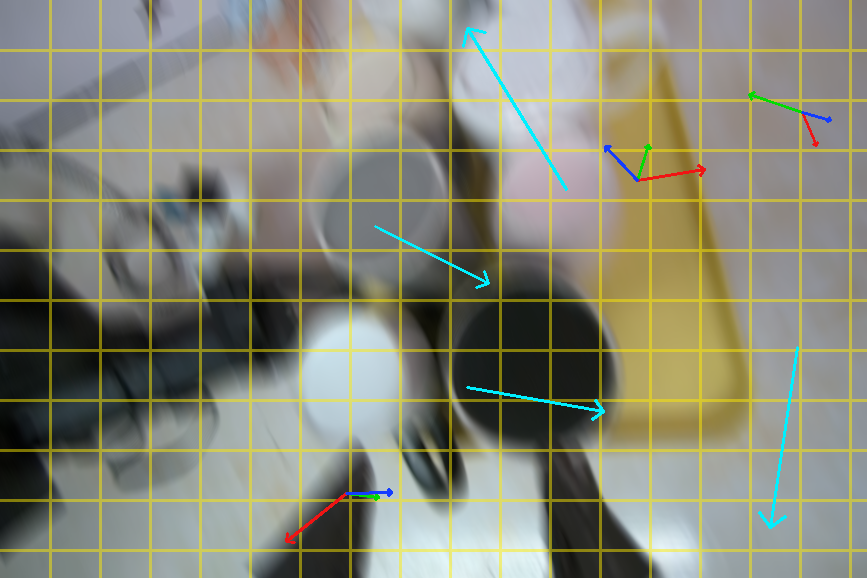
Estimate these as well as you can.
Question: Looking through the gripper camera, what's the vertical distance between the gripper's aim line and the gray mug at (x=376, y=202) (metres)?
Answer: up 0.044

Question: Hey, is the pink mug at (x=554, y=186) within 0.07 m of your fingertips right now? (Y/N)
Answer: N

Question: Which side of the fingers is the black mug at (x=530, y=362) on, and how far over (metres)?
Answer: right 0.036

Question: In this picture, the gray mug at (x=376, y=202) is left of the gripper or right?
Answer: left

